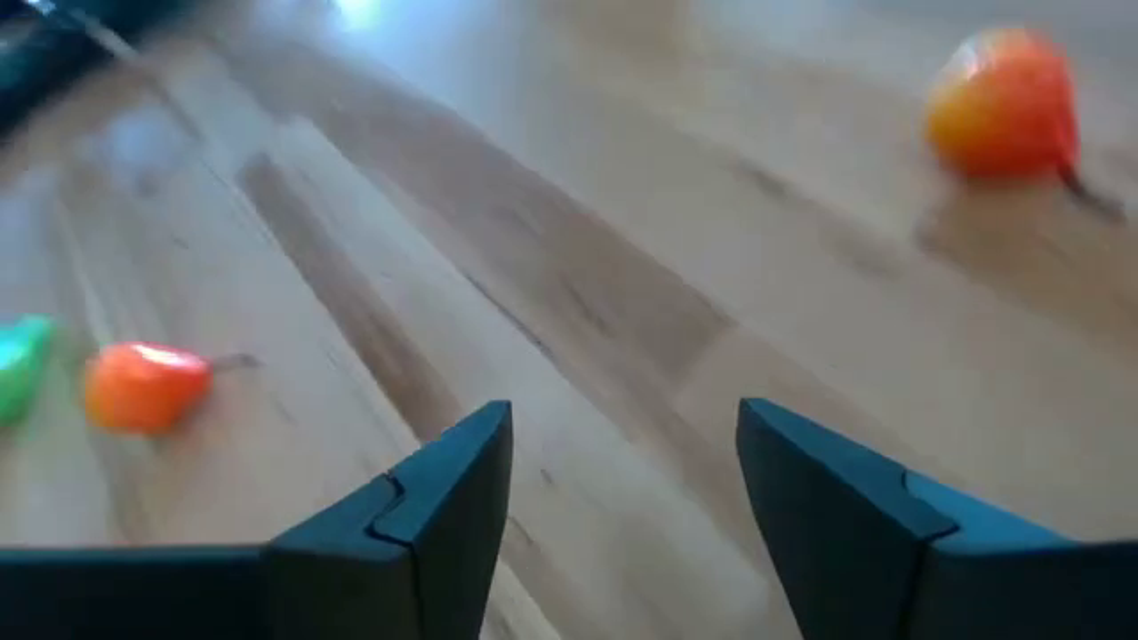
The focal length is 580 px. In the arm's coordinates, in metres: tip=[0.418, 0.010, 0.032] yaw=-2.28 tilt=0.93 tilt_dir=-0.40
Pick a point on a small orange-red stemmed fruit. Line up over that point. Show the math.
Small orange-red stemmed fruit: at (148, 379)
Spot straight below the gripper: (685, 468)
Error right in the image ≈ -0.171 m
Error up in the image ≈ 0.038 m
Image right, in the arm's axes = (cos(yaw), sin(yaw)) = (cos(-2.28), sin(-2.28)) = (-0.651, -0.759)
Image up, in the arm's axes = (-sin(yaw), cos(yaw)) = (0.759, -0.651)
Move = error right · image right + error up · image up = -0.171 · (-0.651, -0.759) + 0.038 · (0.759, -0.651) = (0.140, 0.105) m
New position = tip + move = (0.418, 0.010) + (0.140, 0.105) = (0.558, 0.115) m
Distance to move = √(0.140² + 0.105²) = 0.175 m
Lined up before the move (within 0.02 m)? 0.175 ≥ 0.02, so no
